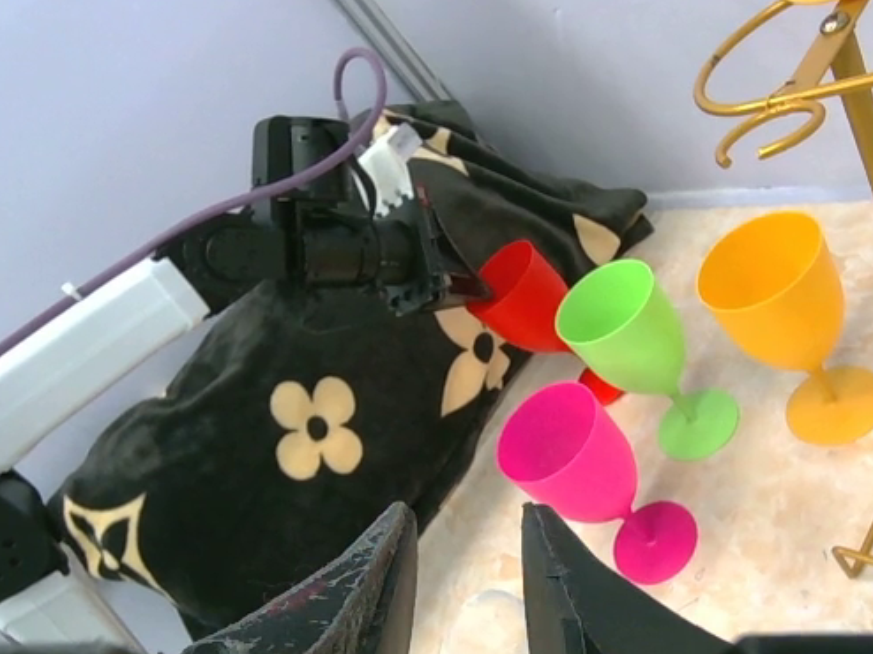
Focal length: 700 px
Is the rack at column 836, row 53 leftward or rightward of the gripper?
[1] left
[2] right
2
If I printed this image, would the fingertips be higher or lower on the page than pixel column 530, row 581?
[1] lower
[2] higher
2
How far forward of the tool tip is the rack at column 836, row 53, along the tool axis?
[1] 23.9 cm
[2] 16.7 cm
2
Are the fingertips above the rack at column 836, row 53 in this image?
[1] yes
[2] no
2
